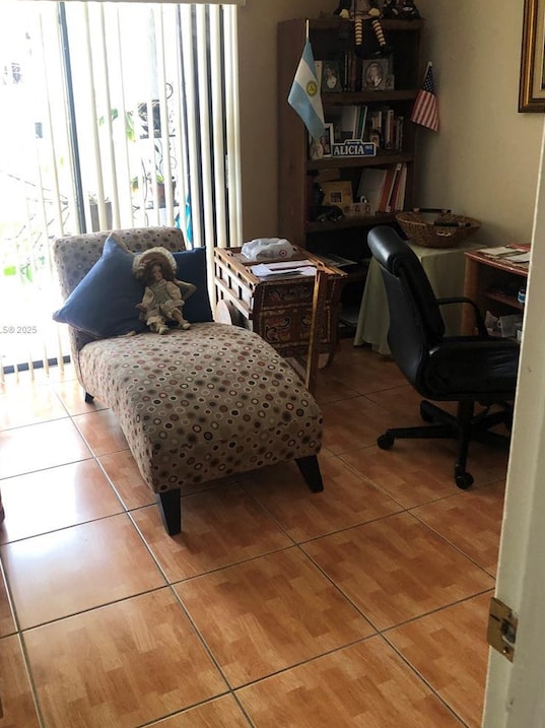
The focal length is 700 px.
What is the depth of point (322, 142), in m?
4.012
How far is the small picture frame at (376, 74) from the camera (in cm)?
404.7
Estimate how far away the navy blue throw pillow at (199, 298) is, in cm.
339.1
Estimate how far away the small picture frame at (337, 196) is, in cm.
424.2
